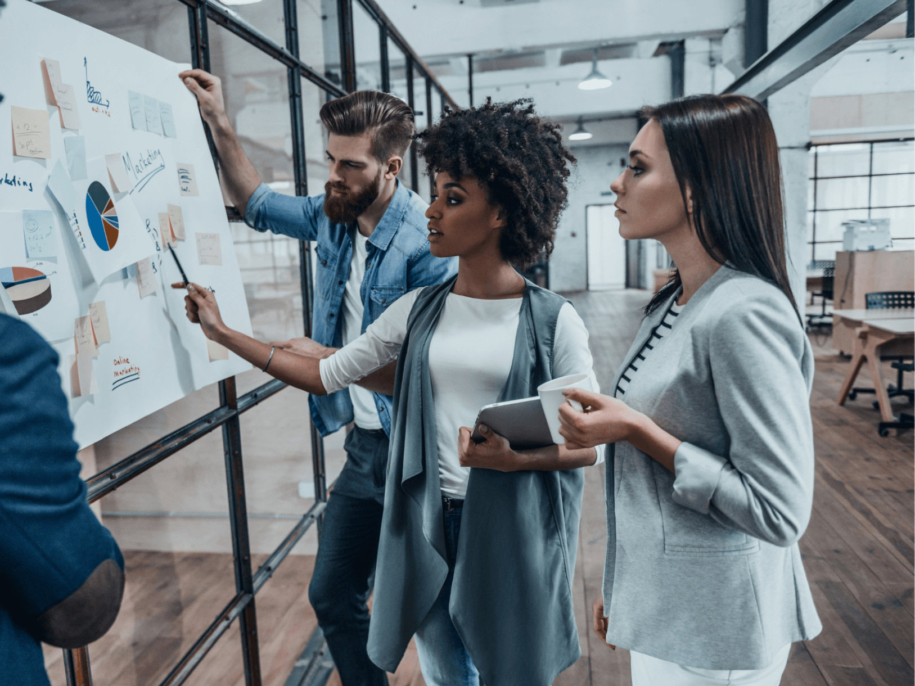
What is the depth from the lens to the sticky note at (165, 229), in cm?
143.1
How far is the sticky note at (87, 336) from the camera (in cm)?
116.1
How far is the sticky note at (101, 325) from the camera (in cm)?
120.5
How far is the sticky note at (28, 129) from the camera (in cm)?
104.5
